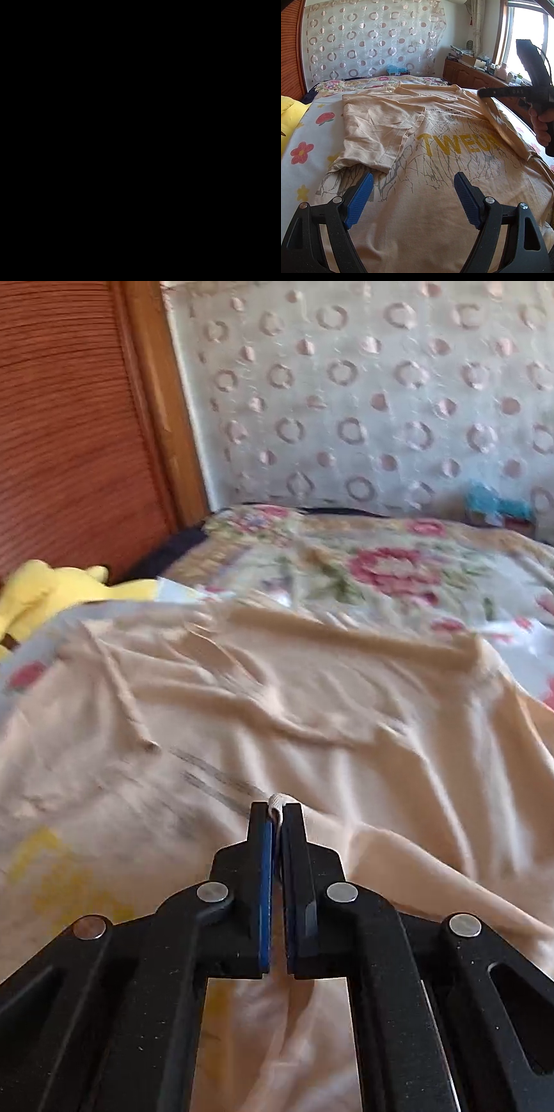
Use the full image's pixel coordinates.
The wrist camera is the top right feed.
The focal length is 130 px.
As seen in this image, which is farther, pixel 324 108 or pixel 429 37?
pixel 429 37

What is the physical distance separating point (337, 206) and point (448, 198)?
124mm

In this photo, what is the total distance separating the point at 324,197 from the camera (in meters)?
0.107

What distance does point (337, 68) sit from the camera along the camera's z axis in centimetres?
152.1

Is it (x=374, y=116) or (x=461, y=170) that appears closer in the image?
(x=461, y=170)

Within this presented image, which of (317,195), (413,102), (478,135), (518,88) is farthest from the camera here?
(413,102)

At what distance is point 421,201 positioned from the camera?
13.6 cm

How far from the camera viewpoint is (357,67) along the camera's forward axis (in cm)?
165.4

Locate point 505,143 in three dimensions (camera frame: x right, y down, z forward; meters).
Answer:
(0.195, 0.014, 0.238)

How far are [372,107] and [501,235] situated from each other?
1.052ft

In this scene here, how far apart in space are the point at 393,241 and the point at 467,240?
3.14 inches

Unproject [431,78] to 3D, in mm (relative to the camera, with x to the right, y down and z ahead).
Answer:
(176, -727, 1490)

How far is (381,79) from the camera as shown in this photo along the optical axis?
125.3 centimetres

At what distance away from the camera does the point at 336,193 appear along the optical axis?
121mm

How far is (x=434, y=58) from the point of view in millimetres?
1937

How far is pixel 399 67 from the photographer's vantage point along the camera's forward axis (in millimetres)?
1888

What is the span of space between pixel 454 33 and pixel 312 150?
2.585 meters

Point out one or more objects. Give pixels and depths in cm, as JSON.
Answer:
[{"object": "patterned curtain", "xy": [374, 39], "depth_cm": 146.0}, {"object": "beige T-shirt", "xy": [420, 201], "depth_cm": 13.6}, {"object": "flowered bedsheet", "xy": [305, 126], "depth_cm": 21.1}, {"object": "wooden cabinet", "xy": [469, 73], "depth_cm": 162.1}]
